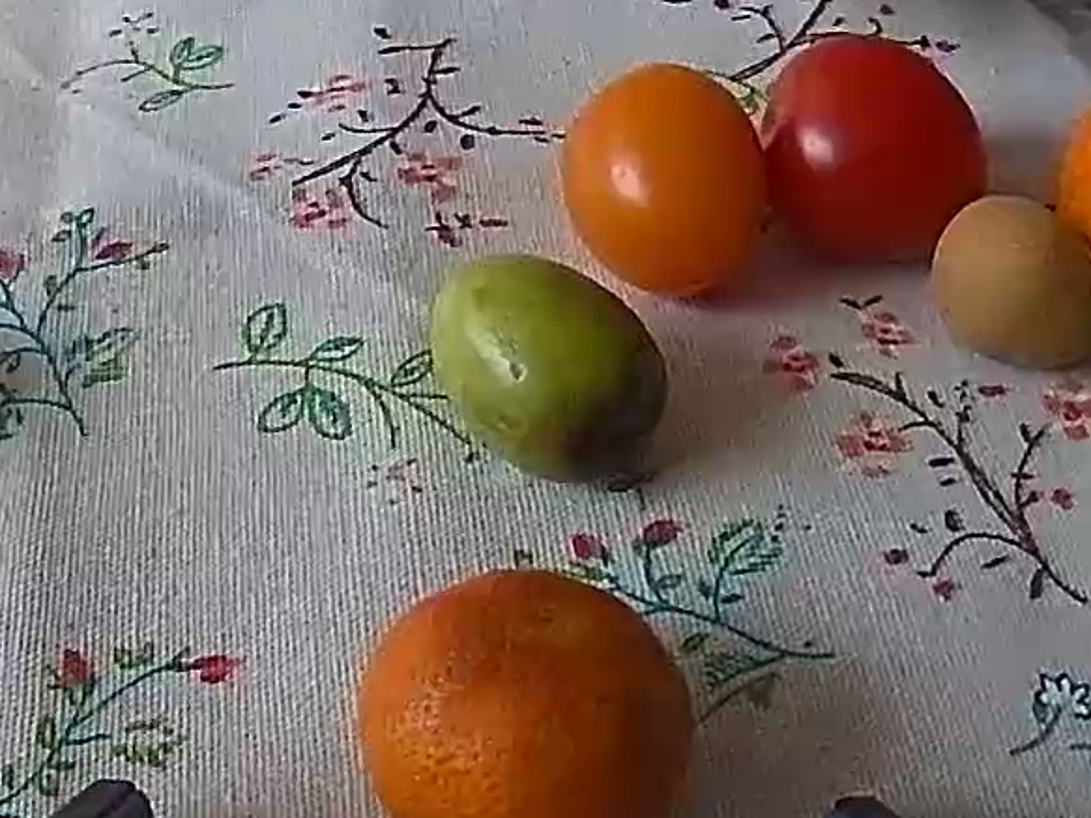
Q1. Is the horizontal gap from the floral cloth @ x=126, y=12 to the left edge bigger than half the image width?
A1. No

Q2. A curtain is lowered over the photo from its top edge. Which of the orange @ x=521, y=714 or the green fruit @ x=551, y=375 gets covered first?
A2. The green fruit

